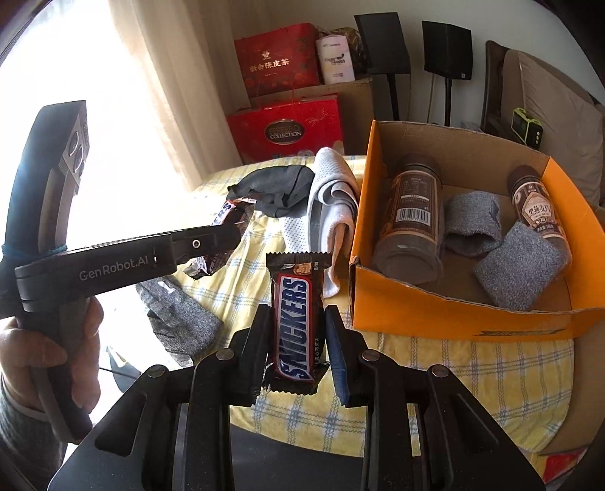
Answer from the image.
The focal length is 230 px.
<question>Distance, the surface at column 158, row 362 to the surface at column 311, row 379? Roughly is fine.</question>
<answer>0.20 m</answer>
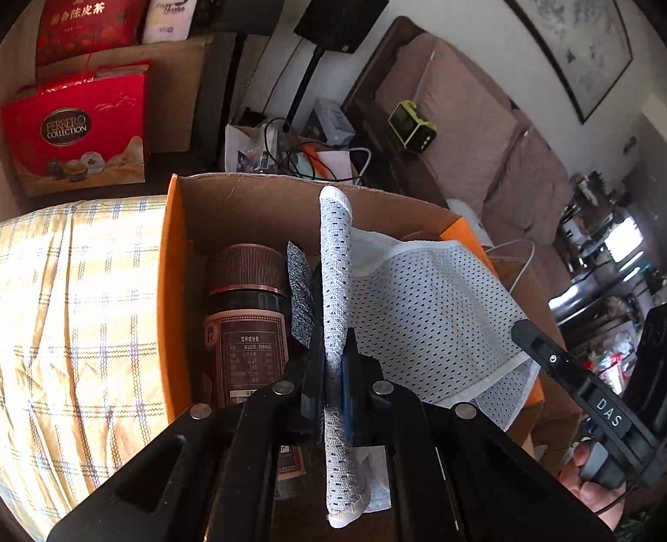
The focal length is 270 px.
<question>Distance, the surface at column 206, row 376 to the surface at column 223, row 59? Roughly is fine.</question>
<answer>0.78 m</answer>
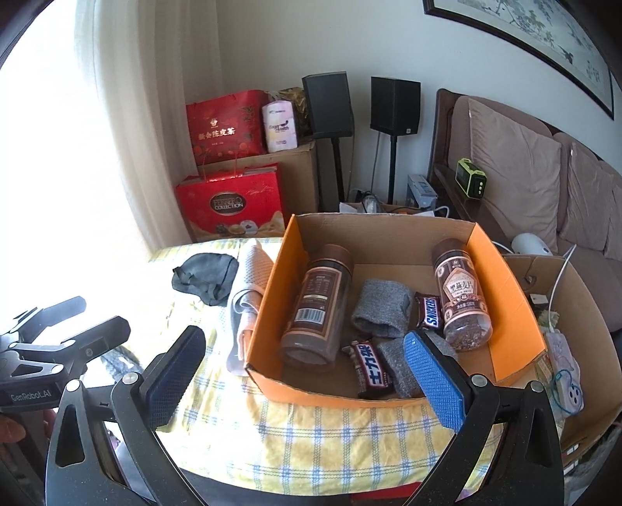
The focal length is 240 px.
<question>Distance, the surface at column 365, row 431 to the surface at column 449, row 281? Roughly is fine.</question>
<answer>0.21 m</answer>
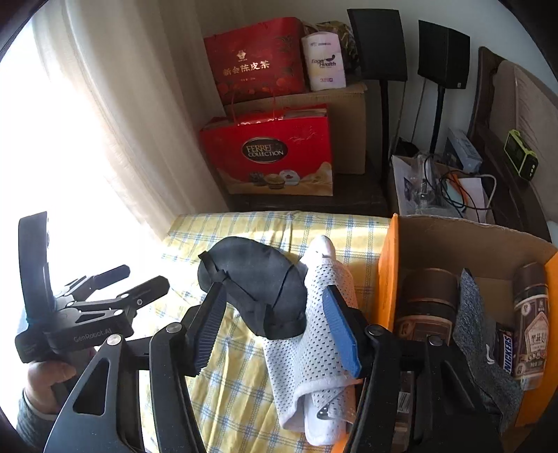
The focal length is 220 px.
<question>Distance, the surface at column 378, row 243 to the surface at column 297, row 88? Roughly is fine.</question>
<answer>0.40 m</answer>
